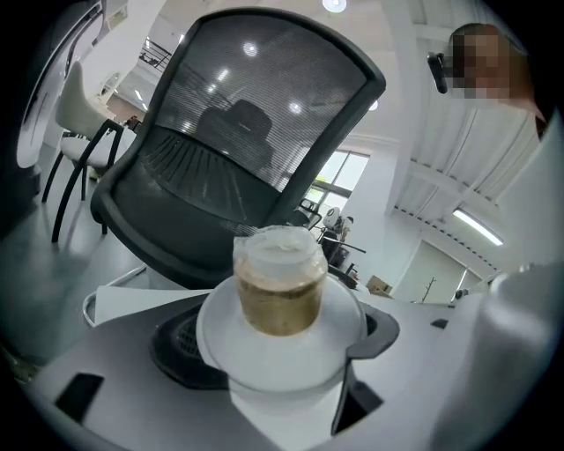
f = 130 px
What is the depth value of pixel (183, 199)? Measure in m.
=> Estimated at 0.238 m.
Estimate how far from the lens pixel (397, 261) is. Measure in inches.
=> Depth: 103.0 in.
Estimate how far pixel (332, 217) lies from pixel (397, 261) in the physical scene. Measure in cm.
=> Roughly 217.2 cm.
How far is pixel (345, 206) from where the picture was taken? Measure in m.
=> I'd say 3.734 m.
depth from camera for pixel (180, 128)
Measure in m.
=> 0.207 m or so.
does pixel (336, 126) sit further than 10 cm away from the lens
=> yep
